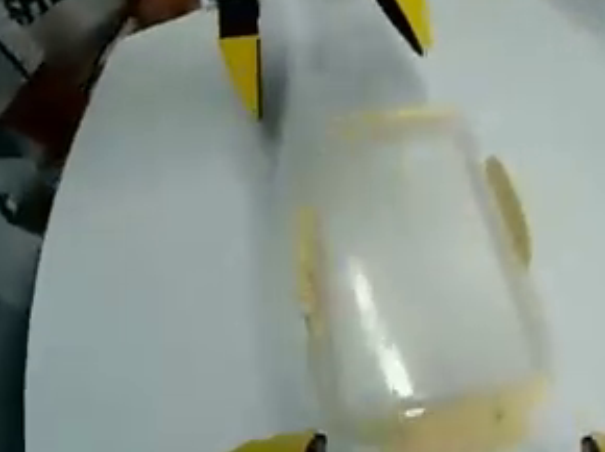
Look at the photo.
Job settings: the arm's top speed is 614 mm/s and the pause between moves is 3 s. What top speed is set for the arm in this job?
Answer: The arm's top speed is set to 614 mm/s.
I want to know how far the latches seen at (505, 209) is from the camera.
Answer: 222 mm
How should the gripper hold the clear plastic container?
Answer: Gently, by opposite sides, without squeezing hard.
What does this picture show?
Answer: A clear plastic container with yellowish clips around its edges sits on a white table, with yellow-and-black gripper tips at the top and bottom of the view.
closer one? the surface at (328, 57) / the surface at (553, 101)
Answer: the surface at (553, 101)
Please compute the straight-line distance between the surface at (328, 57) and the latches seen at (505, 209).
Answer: 195 mm
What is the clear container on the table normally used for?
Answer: It is normally used for storing things, such as food.
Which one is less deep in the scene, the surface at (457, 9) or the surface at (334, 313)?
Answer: the surface at (334, 313)
